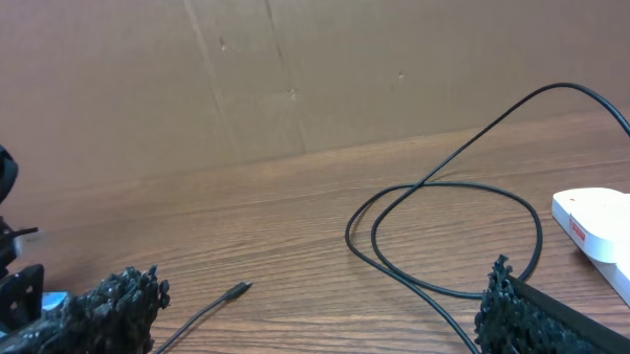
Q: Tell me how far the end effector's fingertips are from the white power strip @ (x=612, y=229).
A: 0.275 meters
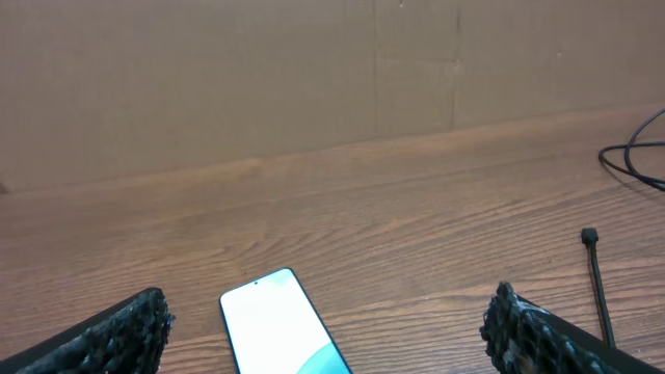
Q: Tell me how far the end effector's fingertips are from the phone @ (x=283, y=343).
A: 0.203 meters
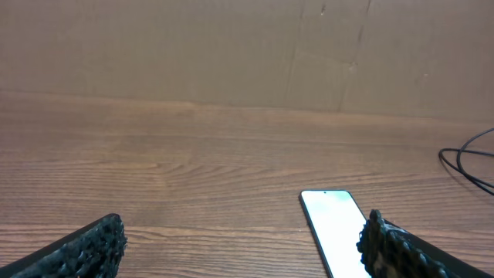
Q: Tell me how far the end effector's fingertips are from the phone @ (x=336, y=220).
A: 0.260 meters
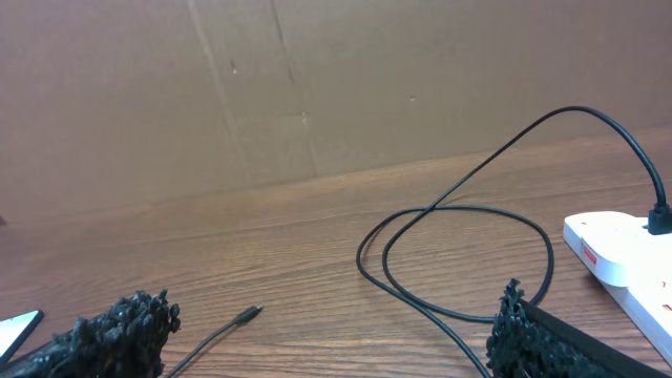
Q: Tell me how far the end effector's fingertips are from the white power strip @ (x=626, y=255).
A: 0.274 meters
